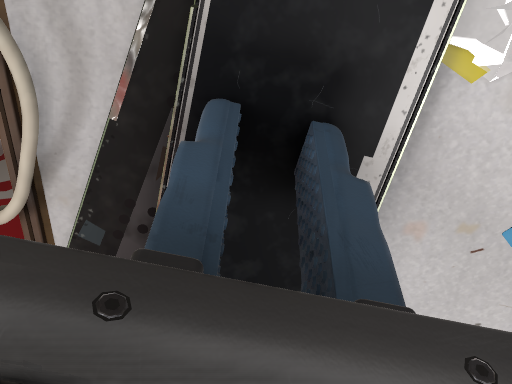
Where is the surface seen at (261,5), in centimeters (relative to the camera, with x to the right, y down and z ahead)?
(0.2, -5.4, 13.5)

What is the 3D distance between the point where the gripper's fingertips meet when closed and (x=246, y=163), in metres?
0.01

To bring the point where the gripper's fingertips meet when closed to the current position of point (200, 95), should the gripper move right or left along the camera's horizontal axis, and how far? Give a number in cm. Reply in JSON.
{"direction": "left", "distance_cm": 2.2}

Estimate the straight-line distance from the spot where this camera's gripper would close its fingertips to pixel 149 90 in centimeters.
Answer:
4.2

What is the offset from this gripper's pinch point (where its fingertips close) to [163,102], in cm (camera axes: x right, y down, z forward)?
(-3.5, -1.2, 0.3)

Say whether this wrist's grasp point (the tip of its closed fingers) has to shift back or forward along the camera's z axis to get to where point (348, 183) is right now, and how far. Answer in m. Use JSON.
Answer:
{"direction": "back", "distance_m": 0.032}

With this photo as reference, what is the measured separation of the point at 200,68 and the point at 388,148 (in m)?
0.07

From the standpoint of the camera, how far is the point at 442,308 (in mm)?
195

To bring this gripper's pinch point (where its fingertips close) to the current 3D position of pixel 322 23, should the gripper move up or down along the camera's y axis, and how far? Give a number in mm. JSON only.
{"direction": "up", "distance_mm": 32}

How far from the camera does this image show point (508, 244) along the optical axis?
0.18 m

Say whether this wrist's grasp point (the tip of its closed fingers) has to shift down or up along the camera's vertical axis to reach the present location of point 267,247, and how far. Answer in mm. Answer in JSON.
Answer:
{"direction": "down", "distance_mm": 38}

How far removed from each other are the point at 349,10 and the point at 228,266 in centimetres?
9.8

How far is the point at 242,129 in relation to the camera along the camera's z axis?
5.97 inches

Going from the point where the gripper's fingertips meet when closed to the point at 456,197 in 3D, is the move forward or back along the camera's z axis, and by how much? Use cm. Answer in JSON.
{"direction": "forward", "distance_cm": 2.0}

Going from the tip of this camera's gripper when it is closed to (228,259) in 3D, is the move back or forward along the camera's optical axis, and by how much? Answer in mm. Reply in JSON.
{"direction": "forward", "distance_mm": 23}

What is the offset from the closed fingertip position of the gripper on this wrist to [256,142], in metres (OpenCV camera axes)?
(-0.004, 0.001, 0.002)

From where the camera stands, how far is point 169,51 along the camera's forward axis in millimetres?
147

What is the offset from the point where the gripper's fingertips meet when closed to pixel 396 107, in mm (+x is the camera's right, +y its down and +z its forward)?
(40, -9, -3)

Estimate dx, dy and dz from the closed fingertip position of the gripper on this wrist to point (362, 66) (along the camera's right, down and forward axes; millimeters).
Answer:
(28, -21, -9)

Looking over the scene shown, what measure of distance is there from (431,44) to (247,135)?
0.204 feet
